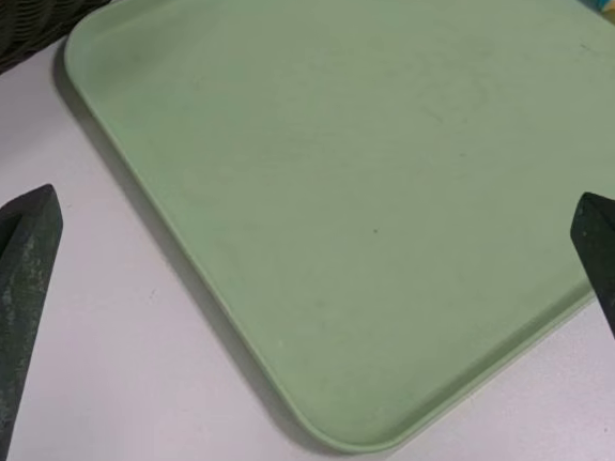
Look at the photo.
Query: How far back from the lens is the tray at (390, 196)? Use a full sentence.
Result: The tray at (390, 196) is at a depth of 0.358 meters.
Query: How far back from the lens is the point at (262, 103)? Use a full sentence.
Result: The point at (262, 103) is at a depth of 0.370 meters.
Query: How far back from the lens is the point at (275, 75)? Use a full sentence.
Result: The point at (275, 75) is at a depth of 0.379 meters.
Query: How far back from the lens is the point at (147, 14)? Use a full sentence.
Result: The point at (147, 14) is at a depth of 0.383 meters.
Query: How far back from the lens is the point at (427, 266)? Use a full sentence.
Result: The point at (427, 266) is at a depth of 0.345 meters.
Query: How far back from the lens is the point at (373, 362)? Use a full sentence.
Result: The point at (373, 362) is at a depth of 0.321 meters.
